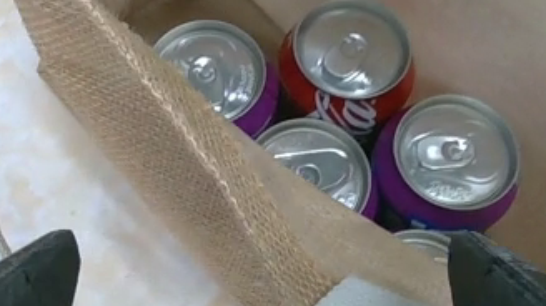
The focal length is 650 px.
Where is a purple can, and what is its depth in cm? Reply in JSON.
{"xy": [220, 59], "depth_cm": 29.2}
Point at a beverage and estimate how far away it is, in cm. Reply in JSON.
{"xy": [312, 148], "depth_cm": 27.6}
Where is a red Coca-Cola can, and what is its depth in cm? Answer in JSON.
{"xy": [345, 65], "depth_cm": 29.1}
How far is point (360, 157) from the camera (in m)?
0.273
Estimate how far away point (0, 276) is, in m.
0.114
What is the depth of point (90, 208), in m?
0.384
